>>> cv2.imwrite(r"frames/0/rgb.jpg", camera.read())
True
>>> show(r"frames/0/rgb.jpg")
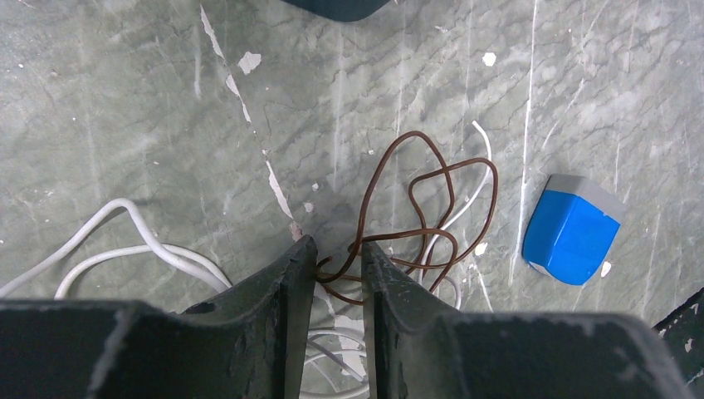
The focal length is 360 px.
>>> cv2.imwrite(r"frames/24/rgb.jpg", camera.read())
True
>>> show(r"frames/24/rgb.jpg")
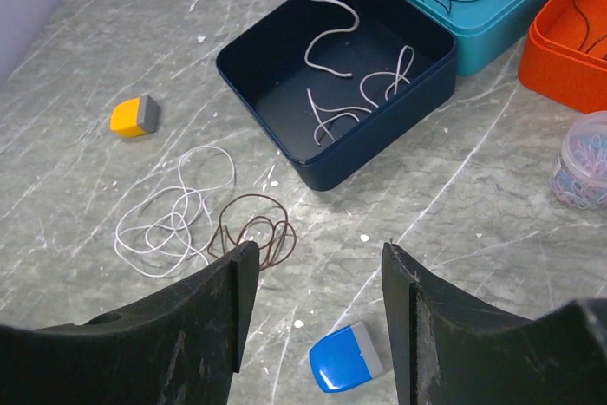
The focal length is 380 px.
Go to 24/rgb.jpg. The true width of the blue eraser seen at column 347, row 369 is 52 mm.
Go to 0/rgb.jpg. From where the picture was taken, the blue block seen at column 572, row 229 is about 181 mm away.
